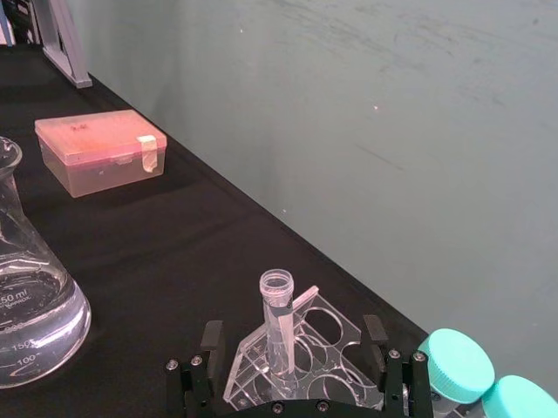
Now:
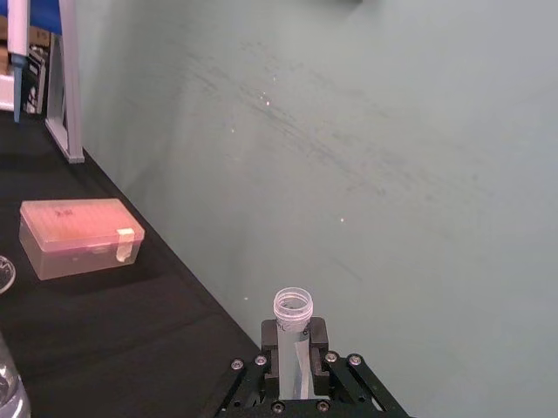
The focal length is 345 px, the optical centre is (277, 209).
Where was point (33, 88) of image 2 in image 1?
[29, 31]
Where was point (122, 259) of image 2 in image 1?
[150, 170]
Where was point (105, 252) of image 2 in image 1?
[130, 162]
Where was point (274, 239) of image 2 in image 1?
[304, 144]
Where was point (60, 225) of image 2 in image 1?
[78, 139]
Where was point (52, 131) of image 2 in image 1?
[52, 58]
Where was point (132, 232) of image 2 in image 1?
[153, 138]
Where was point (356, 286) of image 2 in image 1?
[397, 178]
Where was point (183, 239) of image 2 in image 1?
[212, 162]
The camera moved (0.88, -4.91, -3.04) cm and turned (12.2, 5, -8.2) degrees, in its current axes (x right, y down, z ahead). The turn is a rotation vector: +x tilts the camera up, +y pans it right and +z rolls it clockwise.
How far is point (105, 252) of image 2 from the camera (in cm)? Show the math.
Same point in image 1: (130, 162)
Lens distortion: small
Without the rotation = (130, 162) rotated by (-12.2, -5, 8.2) degrees = (98, 212)
Parallax in y = 212 - 252 = -40 px
Pixels from centre = 212 - 209 = 3 px
Depth = (focal length · move down - pixels from centre · move ahead) / parallax = (345 · (-4.91) - 3 · (-3.04)) / (-40) = (-1693.95 - (-9.12)) / (-40) = -1684.83 / (-40) = 42.1 cm
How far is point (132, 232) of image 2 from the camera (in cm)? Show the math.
Same point in image 1: (153, 138)
Lens distortion: small
Without the rotation = (153, 138) rotated by (-12.2, -5, 8.2) degrees = (128, 192)
Parallax in y = 192 - 232 = -40 px
Pixels from centre = 192 - 209 = -17 px
Depth = (focal length · move down - pixels from centre · move ahead) / parallax = (345 · (-4.91) - (-17) · (-3.04)) / (-40) = (-1693.95 - 51.68) / (-40) = -1745.63 / (-40) = 43.6 cm
